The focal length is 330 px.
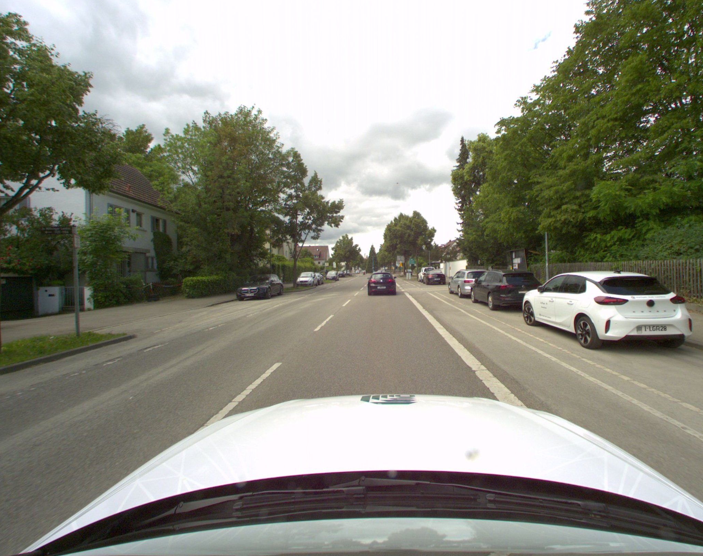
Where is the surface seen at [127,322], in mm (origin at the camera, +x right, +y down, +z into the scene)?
(-7901, 1541, 12835)

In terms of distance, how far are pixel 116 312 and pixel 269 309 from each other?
6238 millimetres

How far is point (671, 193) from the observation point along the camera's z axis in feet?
34.1

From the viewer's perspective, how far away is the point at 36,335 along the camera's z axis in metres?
10.1

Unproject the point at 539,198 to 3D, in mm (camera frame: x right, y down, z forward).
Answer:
(8941, -3712, 14799)

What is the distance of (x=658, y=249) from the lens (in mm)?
9768

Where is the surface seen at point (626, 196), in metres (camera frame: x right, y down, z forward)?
(10.88, -3.16, 12.02)

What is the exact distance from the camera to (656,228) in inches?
406

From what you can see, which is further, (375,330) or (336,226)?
(336,226)

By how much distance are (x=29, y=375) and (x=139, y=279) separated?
630 inches

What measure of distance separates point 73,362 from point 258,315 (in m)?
6.16

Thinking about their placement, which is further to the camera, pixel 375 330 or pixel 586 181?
pixel 586 181

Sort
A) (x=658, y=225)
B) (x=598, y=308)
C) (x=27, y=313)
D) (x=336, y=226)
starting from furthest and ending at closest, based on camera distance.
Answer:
(x=336, y=226), (x=27, y=313), (x=658, y=225), (x=598, y=308)

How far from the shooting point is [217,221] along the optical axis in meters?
25.7

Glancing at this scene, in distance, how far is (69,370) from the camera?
623 centimetres

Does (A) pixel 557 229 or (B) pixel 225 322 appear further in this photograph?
(A) pixel 557 229

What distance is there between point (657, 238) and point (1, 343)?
18.8 m

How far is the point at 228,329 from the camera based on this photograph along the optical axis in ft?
32.0

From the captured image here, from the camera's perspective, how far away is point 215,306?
18.2 meters

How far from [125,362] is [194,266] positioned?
24398 mm

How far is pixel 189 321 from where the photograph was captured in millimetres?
11885

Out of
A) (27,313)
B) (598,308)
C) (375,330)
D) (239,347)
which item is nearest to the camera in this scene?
(598,308)

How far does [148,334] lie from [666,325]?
1188 centimetres
